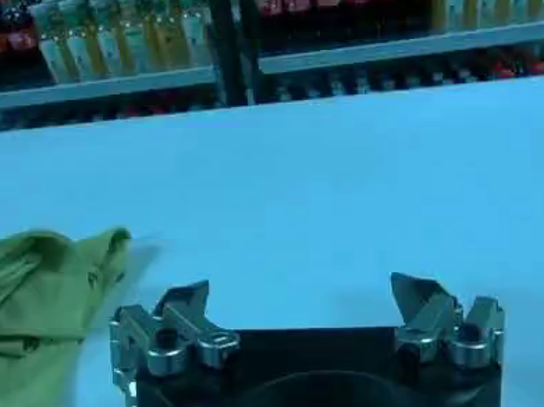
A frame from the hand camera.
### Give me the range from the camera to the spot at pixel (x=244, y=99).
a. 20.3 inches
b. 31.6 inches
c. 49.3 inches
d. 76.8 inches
c. 49.3 inches

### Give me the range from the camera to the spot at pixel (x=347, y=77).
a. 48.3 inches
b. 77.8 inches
a. 48.3 inches

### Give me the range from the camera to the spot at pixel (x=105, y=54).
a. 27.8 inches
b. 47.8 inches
b. 47.8 inches

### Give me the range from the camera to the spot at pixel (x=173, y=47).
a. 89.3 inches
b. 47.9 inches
b. 47.9 inches

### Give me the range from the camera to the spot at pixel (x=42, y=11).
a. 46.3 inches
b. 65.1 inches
a. 46.3 inches

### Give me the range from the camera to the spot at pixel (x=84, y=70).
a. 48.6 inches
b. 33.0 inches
a. 48.6 inches

